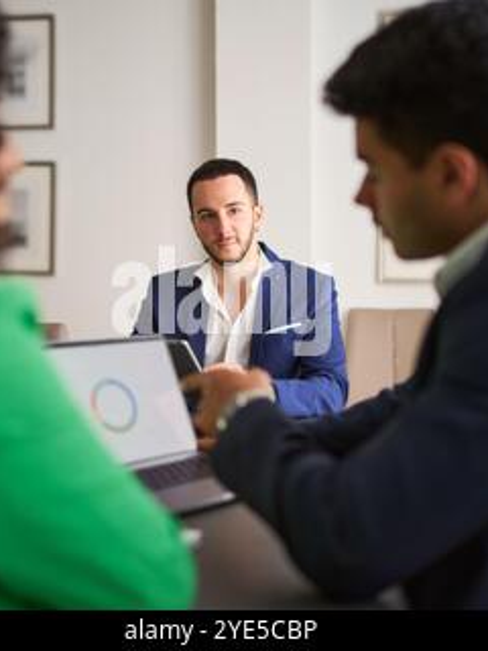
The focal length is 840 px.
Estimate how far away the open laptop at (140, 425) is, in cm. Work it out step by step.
Opposite edges: (133, 336), (181, 516)
Actual size ≈ 26.4 cm
Apparent size = √((181 − 133)² + (516 − 336)²) = 186 px
Depth = focal length × actual size ÷ apparent size = 840 × 26.4 ÷ 186 = 119.2 cm
